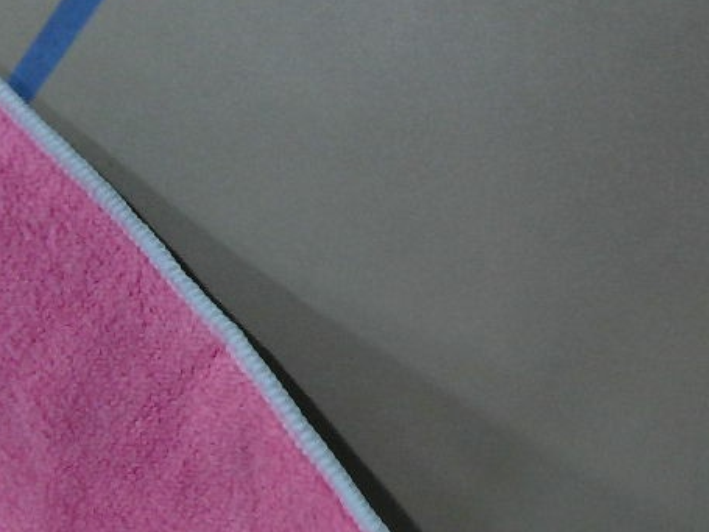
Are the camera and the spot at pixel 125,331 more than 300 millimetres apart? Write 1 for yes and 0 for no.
0
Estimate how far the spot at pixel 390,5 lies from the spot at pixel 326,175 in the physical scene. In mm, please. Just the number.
46
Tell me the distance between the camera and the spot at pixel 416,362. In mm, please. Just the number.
191
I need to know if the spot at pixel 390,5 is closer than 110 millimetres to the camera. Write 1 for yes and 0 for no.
0
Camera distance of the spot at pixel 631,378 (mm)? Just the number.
174
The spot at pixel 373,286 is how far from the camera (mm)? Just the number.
194
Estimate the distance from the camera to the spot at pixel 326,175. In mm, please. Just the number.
196
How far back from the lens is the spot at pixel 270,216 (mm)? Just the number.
202
